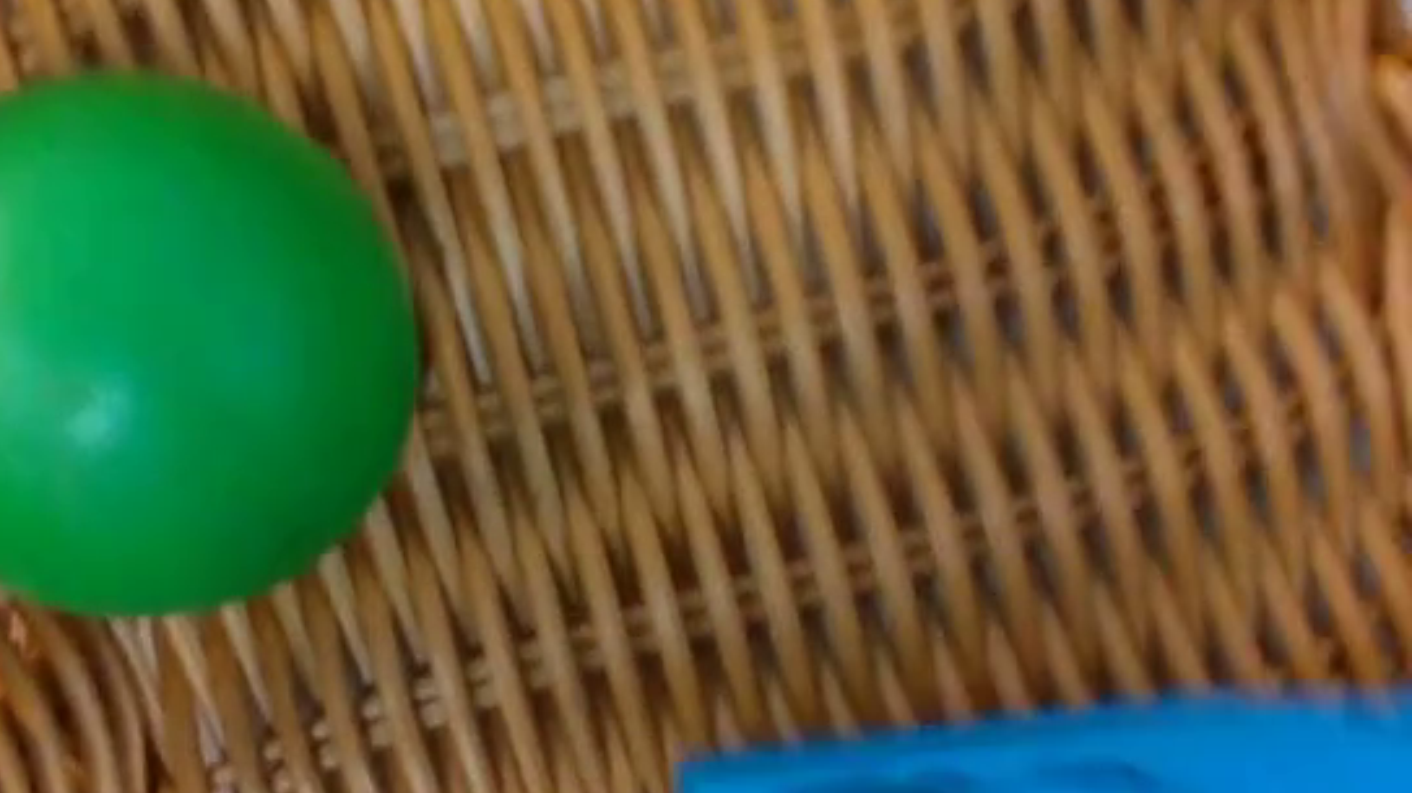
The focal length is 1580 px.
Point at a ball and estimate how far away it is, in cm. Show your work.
Pixel: (131, 331)
Edge pixels: (93, 75), (164, 611)
Apparent size = sqrt((164 - 93)^2 + (611 - 75)^2) = 541 px
Actual size ≈ 4.0 cm
Distance from the camera = focal length * actual size / apparent size = 1580 * 4.0 / 541 = 11.7 cm
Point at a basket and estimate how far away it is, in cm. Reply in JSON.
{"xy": [911, 266], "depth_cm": 14.7}
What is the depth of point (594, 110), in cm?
14.5
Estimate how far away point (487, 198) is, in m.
0.145
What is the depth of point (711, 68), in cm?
14.5
